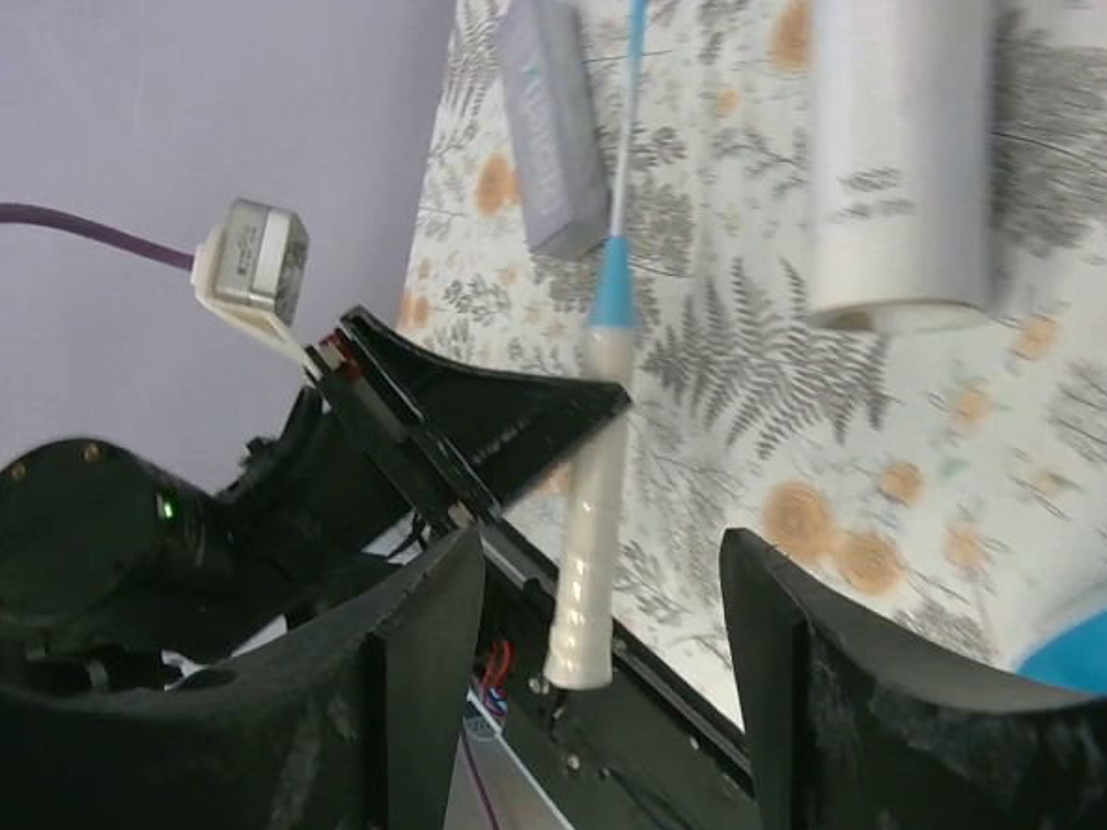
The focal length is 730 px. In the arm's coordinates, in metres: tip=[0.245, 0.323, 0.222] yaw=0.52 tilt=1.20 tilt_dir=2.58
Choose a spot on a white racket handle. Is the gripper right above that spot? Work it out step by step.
White racket handle: pixel (583, 625)
Going straight down, the gripper lands at: (1014, 535)
Error right in the picture ≈ -0.141 m
Error up in the picture ≈ -0.038 m
Picture right, in the arm's axes = (cos(yaw), sin(yaw)) = (cos(0.52), sin(0.52)) = (0.868, 0.497)
Picture up, in the arm's axes = (-sin(yaw), cos(yaw)) = (-0.497, 0.868)
Move = error right × picture right + error up × picture up = -0.141 × (0.868, 0.497) + (-0.038) × (-0.497, 0.868) = (-0.104, -0.103) m
Goal = tip + move = (0.245, 0.323) + (-0.104, -0.103) = (0.141, 0.220) m
Length of the move = √((-0.104)² + (-0.103)²) = 0.146 m
Lined up (within 0.02 m)? 0.146 ≥ 0.02, so no
